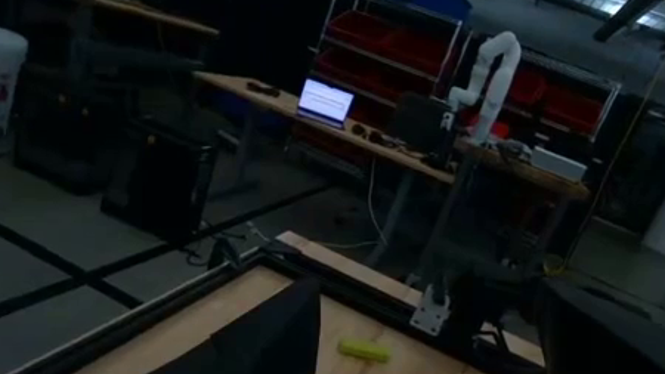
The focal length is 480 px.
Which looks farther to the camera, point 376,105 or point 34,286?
point 376,105

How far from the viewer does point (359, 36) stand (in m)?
3.90

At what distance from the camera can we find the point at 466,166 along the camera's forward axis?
8.411 ft

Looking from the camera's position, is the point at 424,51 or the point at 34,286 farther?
the point at 424,51

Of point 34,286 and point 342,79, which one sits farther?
point 342,79

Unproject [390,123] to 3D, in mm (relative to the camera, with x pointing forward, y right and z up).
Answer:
(3288, 407, 433)

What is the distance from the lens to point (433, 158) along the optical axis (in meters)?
2.81

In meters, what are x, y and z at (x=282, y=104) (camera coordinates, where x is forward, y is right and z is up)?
(3.011, -0.293, 0.503)

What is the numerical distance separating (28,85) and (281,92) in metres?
1.41

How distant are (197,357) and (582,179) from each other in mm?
2693

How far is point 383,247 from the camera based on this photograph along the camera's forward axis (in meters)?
3.09

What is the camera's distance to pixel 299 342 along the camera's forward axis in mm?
87

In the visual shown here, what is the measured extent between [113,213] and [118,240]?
0.27 meters

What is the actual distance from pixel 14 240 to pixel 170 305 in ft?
6.24

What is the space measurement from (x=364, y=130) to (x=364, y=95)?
2.466 feet

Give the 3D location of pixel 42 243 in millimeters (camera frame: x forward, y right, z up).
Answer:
(2209, -1263, -250)

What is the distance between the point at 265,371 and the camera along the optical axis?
70 millimetres

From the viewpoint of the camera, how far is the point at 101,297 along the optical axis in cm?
196.8

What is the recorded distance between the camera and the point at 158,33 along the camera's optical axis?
3583 millimetres

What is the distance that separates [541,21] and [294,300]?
17.547ft

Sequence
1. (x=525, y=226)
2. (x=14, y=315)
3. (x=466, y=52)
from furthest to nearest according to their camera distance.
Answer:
(x=466, y=52)
(x=525, y=226)
(x=14, y=315)

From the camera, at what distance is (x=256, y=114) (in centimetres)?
334.9

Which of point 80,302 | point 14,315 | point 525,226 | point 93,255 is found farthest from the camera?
point 525,226
